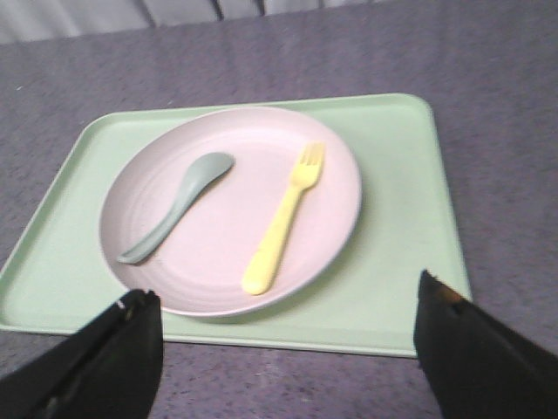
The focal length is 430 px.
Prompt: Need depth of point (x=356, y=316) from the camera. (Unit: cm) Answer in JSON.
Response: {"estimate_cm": 30.6}

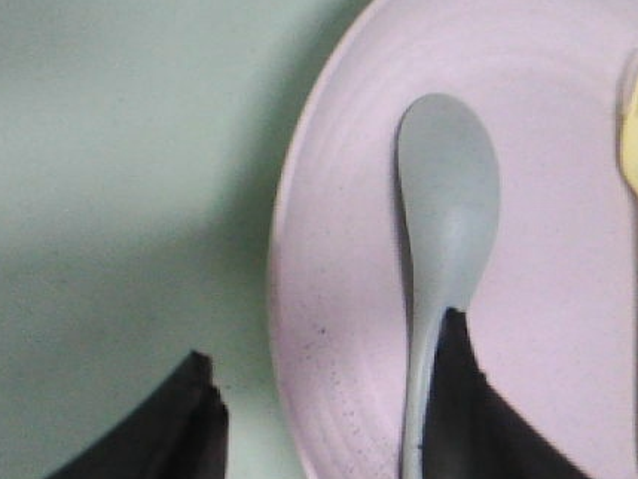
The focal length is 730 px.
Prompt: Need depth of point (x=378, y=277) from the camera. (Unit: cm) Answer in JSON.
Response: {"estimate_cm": 21.6}

